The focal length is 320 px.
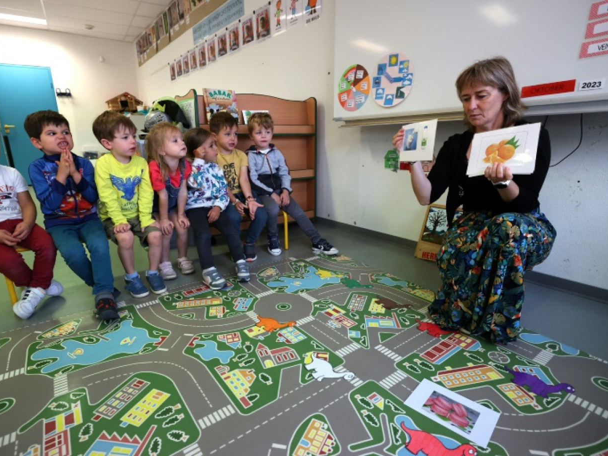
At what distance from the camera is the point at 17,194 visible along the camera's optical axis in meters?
1.52

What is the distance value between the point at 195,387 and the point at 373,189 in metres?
1.96

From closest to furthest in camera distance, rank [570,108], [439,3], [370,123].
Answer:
[570,108], [439,3], [370,123]

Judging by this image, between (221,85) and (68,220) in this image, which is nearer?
(68,220)

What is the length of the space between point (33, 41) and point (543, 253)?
25.1ft

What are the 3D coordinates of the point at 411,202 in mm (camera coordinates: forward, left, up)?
(2335, -759, 183)

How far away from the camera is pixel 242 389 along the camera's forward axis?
1.02 metres

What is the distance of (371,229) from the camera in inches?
105

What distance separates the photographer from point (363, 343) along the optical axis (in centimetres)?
126

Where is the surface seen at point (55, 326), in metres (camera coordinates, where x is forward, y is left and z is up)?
(1.38, 1.09, -0.43)

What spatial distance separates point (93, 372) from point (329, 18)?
2.69m

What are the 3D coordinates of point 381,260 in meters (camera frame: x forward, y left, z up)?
(2.13, -0.50, -0.21)

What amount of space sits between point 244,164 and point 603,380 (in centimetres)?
201

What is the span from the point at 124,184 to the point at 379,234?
5.96 feet

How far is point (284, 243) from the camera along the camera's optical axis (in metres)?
2.51

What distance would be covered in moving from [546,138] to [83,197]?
2.05 m

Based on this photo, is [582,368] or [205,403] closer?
[205,403]

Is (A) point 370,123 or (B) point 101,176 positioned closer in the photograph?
(B) point 101,176

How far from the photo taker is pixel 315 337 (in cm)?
129

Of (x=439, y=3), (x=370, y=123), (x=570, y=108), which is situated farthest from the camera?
(x=370, y=123)

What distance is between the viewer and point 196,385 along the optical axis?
1.04 m

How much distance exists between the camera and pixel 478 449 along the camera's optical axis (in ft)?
2.75

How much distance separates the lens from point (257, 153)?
7.61 feet
